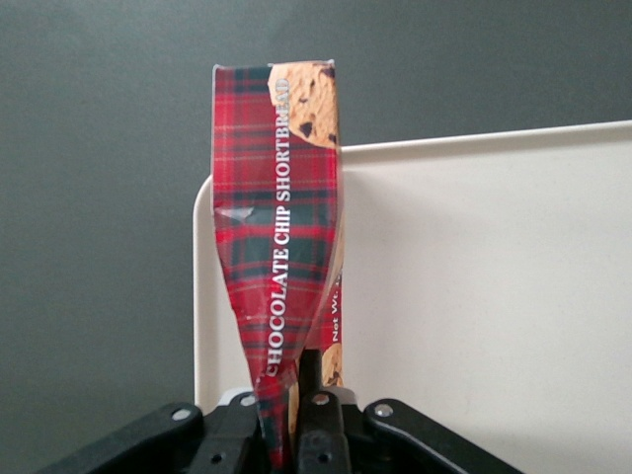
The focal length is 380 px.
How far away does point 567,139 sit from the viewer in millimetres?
205

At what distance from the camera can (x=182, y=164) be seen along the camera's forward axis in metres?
0.237

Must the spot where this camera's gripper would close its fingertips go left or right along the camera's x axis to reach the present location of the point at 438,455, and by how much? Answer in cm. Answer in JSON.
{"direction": "right", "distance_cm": 4.0}

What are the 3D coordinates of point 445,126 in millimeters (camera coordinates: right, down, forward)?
(72, -65, 217)

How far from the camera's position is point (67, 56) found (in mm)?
256

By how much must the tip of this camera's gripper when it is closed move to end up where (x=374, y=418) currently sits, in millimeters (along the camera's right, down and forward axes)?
(27, -4, -59)

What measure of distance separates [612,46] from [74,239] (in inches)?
13.12

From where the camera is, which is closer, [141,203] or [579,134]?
[579,134]

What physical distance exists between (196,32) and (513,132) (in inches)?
7.99

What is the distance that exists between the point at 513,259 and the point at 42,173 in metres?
0.293

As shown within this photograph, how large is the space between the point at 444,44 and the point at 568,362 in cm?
18.6

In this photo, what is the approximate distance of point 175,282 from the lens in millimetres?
229

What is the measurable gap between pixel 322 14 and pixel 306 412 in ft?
0.743

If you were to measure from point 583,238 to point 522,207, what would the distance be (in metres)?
0.033

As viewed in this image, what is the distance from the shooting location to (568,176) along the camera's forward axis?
0.203 m

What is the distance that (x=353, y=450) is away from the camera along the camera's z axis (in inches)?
4.12

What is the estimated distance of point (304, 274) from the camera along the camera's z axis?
95 mm

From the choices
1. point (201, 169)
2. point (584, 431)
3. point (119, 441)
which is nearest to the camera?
point (119, 441)

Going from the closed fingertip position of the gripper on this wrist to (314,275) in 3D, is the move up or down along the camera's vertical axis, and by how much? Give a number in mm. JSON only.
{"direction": "up", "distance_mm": 44}

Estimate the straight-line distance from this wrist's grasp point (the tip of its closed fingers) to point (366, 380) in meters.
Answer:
0.061

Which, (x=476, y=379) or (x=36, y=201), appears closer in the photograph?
(x=476, y=379)

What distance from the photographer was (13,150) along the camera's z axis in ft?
0.833

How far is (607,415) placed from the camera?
18.8cm

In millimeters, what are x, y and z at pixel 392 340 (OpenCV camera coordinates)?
(40, 53, 206)

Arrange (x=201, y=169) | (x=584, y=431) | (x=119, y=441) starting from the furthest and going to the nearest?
(x=201, y=169) → (x=584, y=431) → (x=119, y=441)

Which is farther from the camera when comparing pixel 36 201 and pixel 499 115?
pixel 36 201

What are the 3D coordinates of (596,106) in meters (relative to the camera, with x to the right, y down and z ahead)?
(0.151, -0.074, 0.206)
